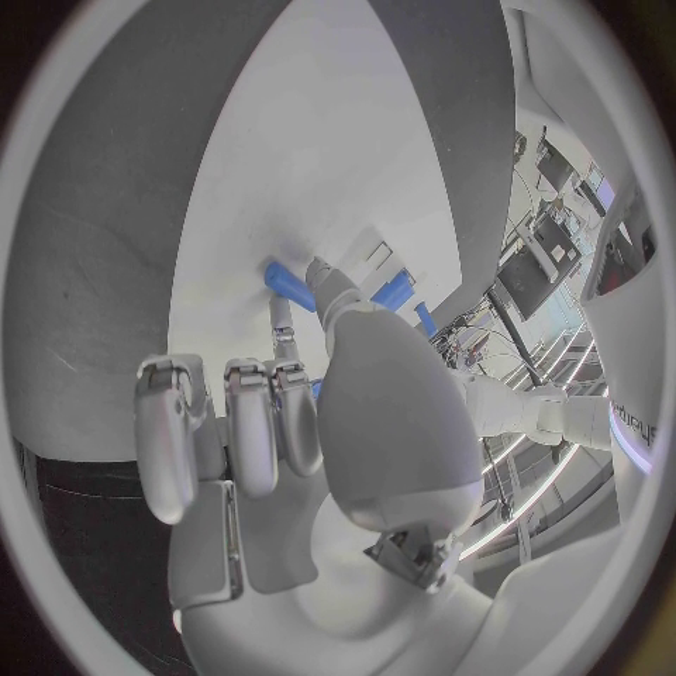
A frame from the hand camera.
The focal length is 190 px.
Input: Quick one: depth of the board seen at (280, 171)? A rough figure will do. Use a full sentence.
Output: The board seen at (280, 171) appears at a camera distance of 3 inches.
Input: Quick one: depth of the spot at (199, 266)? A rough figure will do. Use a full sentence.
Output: The spot at (199, 266) appears at a camera distance of 4 inches.
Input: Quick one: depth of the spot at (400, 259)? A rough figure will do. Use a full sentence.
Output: The spot at (400, 259) appears at a camera distance of 7 inches.
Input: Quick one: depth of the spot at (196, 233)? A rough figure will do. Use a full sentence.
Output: The spot at (196, 233) appears at a camera distance of 3 inches.
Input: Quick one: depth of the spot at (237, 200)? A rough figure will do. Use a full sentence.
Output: The spot at (237, 200) appears at a camera distance of 3 inches.
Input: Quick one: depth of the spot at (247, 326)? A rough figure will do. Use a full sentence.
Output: The spot at (247, 326) appears at a camera distance of 6 inches.
